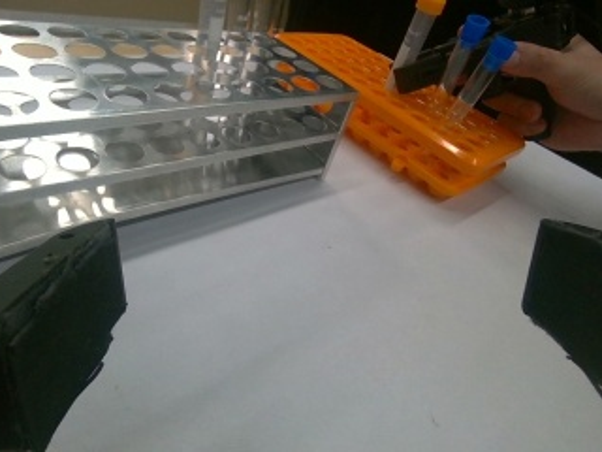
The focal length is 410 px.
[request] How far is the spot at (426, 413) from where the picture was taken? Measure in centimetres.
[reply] 19.3
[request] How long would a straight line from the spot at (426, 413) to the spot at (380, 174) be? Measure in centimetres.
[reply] 21.3
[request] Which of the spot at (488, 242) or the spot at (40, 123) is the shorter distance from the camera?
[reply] spot at (40, 123)
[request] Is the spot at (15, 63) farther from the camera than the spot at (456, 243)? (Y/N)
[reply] N
